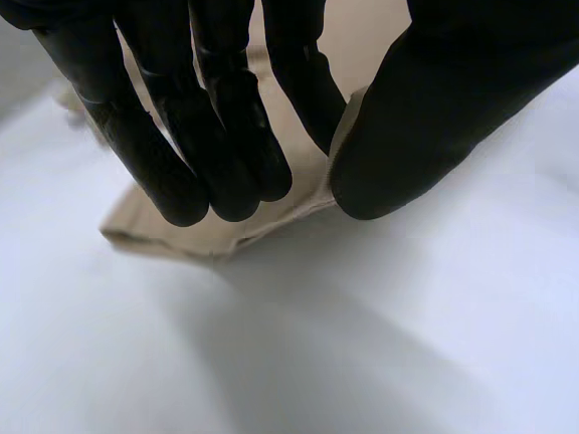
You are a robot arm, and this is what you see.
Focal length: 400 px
The image puts pixel (281, 237) at a depth of 24.0 cm.
Pixel (558, 182) has a depth from the camera of 21.0 cm.
Of pixel (423, 287) and pixel (210, 231), the one sitting further away is pixel (210, 231).
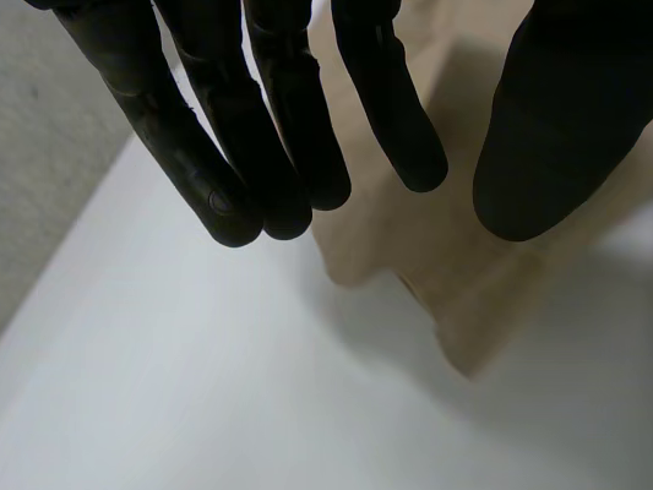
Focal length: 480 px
The image puts pixel (613, 361) at a depth of 13.3 cm.
Pixel (53, 203) has a depth from the camera of 56.8 cm.
Of pixel (166, 241) and pixel (457, 358), the one sitting further away is pixel (166, 241).
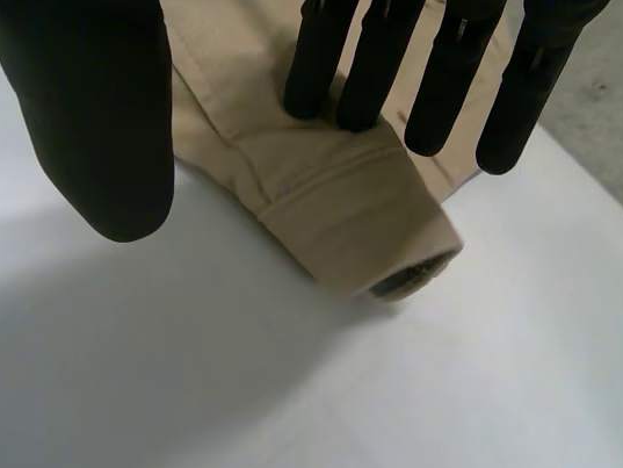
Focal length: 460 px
The image puts pixel (544, 319) at a depth of 24.1 cm.
Pixel (115, 326) has a depth from the camera of 12.0 cm.
Of pixel (600, 180) and pixel (529, 260), the one sitting further away is pixel (600, 180).
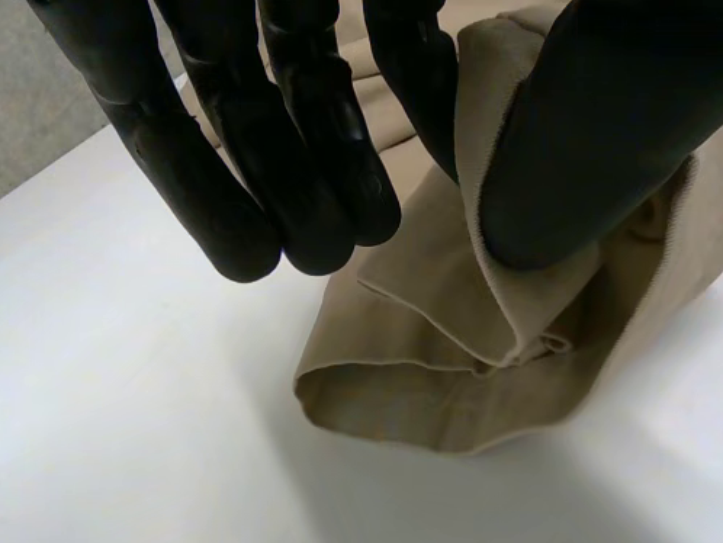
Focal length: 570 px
The image puts pixel (19, 70) at a depth of 56.2 cm.
Pixel (437, 505) has a depth from the camera of 16.6 cm.
Of pixel (399, 420) and pixel (79, 137), the one sitting further away is pixel (79, 137).
